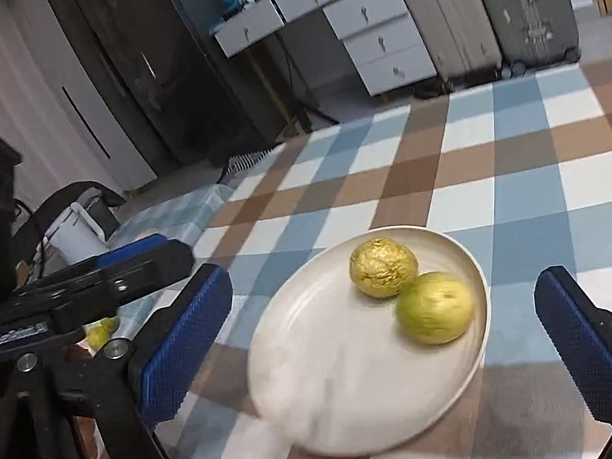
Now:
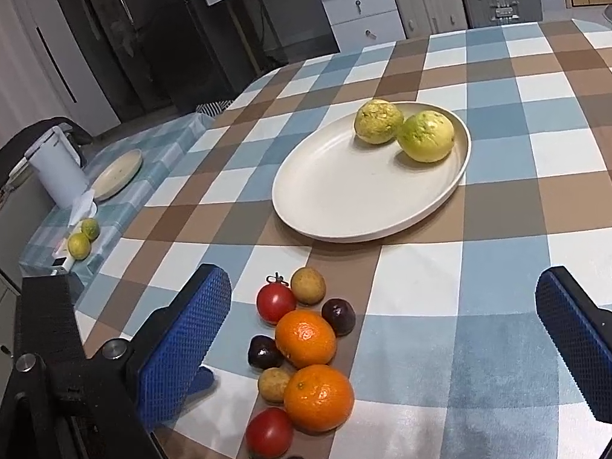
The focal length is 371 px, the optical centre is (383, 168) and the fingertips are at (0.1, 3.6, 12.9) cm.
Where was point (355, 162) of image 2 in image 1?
[352, 325]
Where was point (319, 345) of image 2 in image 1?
out of view
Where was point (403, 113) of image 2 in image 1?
[411, 260]
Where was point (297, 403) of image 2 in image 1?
out of view
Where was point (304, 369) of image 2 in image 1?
out of view
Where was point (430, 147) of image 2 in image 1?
[441, 330]
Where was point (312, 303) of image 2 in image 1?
out of view
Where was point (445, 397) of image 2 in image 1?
out of view
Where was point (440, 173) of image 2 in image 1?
[455, 357]
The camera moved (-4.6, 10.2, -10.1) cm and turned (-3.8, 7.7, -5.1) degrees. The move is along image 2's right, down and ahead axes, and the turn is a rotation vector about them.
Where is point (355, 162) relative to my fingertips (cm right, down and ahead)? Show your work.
In image 1: (352, 325)
Lens distortion: small
Corrected for the turn = (352, 325) rotated by (3.8, -7.7, 5.1) degrees = (290, 294)
Disparity in y = 294 − 162 = 132 px
Pixels from centre = 294 − 168 = 126 px
Depth = (focal length × move down − pixels from centre × move ahead) ÷ disparity = (371 × 10.2 − 126 × (-10.1)) ÷ 132 = (3784.2 − (-1272.6)) ÷ 132 = 5056.8 ÷ 132 = 38.3 cm
Right of the camera = (x − centre x) × depth ÷ focal length = (355 − 383) × 38.3 ÷ 371 = -2.9 cm
Down from the camera = (y − centre y) × depth ÷ focal length = (162 − 168) × 38.3 ÷ 371 = -0.6 cm
Offset = (right, down, depth) − fingertips = (-2.9, -0.6, 38.3) − (0.1, 3.6, 12.9) = (-3.0, -4.2, 25.4) cm
Is that point where the fingertips would close? no
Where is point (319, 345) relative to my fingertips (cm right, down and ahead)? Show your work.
In image 1: out of view, so can't triangulate
Depth by eye ≈ 20.1 cm
Right of the camera ≈ -3.8 cm
Down from the camera ≈ 10.5 cm
Offset = (right, down, depth) − fingertips = (-3.8, 10.5, 20.1) − (0.1, 3.6, 12.9) = (-3.9, 6.9, 7.2) cm
Is that point where the fingertips would close? no
